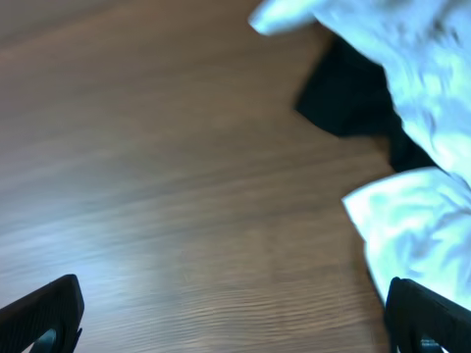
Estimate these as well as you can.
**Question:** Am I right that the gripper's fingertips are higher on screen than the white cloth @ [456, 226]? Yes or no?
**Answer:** no

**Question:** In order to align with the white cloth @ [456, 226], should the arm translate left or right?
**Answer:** right

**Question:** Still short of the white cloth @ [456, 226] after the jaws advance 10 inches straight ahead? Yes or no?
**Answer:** no

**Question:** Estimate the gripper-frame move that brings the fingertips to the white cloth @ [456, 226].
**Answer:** right 6.5 inches, down 2.6 inches and forward 5.3 inches

